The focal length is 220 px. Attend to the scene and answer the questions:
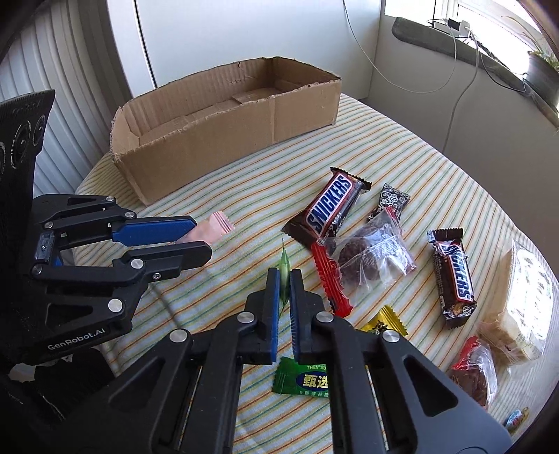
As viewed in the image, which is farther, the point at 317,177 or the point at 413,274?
the point at 317,177

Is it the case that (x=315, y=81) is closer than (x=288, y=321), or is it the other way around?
(x=288, y=321)

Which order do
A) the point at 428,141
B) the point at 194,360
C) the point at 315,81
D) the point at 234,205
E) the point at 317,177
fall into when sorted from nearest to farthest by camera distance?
the point at 194,360, the point at 234,205, the point at 317,177, the point at 315,81, the point at 428,141

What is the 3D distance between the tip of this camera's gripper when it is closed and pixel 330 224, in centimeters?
5.1

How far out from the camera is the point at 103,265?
0.469 ft

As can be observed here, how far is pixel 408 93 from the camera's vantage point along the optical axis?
0.465 m

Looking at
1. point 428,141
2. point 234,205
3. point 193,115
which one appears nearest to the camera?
point 234,205

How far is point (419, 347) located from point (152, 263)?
17.8 centimetres

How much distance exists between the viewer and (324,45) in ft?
1.217

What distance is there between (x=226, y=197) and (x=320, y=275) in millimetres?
103

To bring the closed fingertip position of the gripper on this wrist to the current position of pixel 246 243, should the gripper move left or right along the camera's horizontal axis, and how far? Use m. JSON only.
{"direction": "left", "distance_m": 0.026}

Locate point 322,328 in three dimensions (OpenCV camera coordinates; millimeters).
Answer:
(16, 41, 73)

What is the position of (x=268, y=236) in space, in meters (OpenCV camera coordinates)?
(-0.009, 0.012, 0.158)

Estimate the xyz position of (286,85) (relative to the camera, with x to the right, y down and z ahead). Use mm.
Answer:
(9, -217, 298)

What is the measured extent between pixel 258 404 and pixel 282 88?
1.278 feet

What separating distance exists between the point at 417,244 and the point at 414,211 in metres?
0.037

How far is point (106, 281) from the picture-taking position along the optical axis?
72 millimetres

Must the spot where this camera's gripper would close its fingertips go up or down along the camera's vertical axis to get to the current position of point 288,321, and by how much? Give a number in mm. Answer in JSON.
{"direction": "down", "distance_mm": 27}

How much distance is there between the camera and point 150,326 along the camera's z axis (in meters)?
0.119

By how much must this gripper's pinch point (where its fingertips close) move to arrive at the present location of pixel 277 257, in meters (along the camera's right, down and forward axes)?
(-0.003, -0.011, 0.019)

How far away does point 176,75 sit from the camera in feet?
0.844

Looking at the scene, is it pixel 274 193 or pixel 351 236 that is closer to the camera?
pixel 351 236

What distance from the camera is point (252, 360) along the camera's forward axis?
0.065 m

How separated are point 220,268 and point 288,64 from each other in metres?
0.303

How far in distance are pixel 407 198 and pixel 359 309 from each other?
0.109m

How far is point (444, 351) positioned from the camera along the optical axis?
0.101 m

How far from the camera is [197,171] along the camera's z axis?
0.620 feet
